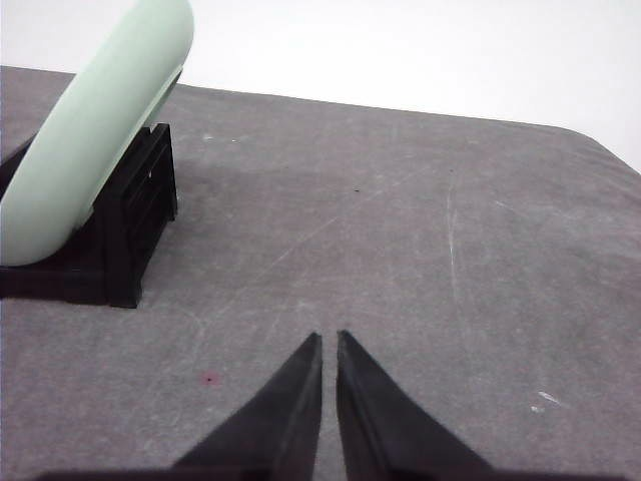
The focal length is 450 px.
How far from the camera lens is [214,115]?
0.58 metres

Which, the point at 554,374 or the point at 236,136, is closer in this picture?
the point at 554,374

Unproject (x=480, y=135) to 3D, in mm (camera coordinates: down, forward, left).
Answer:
(-145, 635, -211)

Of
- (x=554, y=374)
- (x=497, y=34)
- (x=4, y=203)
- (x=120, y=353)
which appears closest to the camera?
(x=4, y=203)

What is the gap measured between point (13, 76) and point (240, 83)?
30.8cm

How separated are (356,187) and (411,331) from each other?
0.20 meters

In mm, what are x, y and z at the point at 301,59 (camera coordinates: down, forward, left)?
(-260, 657, 39)

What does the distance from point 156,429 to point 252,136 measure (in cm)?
38.3

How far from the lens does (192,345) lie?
26.6cm

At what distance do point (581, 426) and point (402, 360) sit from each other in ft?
0.33

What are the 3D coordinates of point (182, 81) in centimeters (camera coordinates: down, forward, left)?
(-23.2, 66.9, 21.5)

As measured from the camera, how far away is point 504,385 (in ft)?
0.88

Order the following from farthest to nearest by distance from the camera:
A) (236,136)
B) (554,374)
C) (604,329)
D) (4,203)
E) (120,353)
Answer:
(236,136) > (604,329) > (554,374) > (120,353) > (4,203)

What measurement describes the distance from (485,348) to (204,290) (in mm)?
188

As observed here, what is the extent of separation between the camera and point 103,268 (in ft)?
0.89

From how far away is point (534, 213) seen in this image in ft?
1.49

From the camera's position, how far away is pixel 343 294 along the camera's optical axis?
318 mm

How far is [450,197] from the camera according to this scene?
46.3 centimetres

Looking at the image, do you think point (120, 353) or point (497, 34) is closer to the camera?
point (120, 353)

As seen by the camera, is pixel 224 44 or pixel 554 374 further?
pixel 224 44

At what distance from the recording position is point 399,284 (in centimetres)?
33.5

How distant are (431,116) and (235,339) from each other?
52.4 centimetres

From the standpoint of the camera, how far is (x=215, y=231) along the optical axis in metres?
0.37
